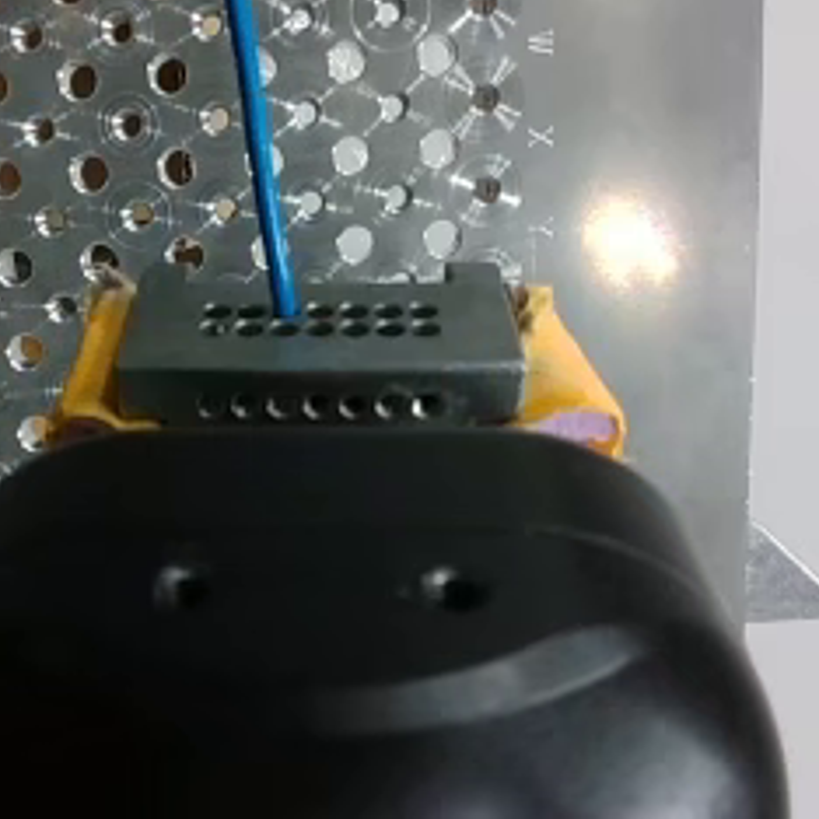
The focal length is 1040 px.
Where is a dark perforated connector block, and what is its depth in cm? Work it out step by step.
Position in the image: (397, 355)
Endpoints: (124, 346), (516, 342)
Apparent size = √((516 − 124)² + (346 − 342)²) = 392 px
Actual size ≈ 4.6 cm
Distance from the camera = focal length × actual size ÷ apparent size = 1040 × 4.6 ÷ 392 = 12.2 cm
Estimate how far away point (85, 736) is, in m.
0.070
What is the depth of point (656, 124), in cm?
23.7
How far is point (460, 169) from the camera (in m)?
0.239
